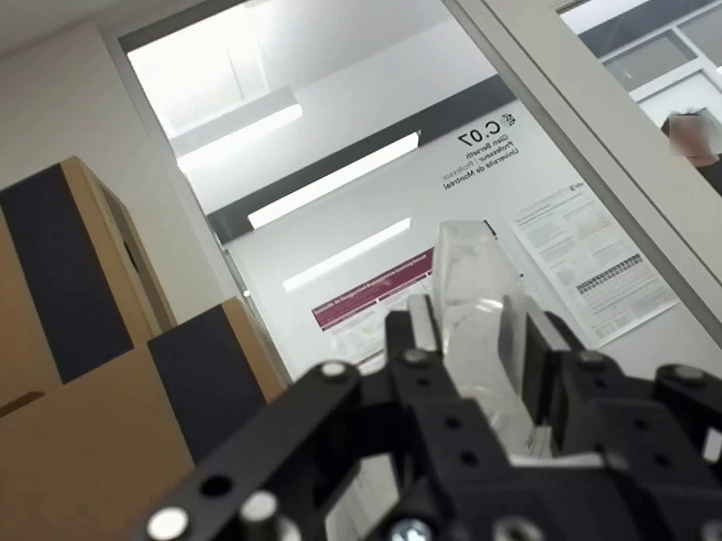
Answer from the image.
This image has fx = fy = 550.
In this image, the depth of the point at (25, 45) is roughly 197 centimeters.
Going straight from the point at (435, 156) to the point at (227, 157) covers 95 centimeters.
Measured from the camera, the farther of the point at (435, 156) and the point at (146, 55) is the point at (435, 156).
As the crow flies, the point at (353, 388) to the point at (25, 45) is 235 centimeters.
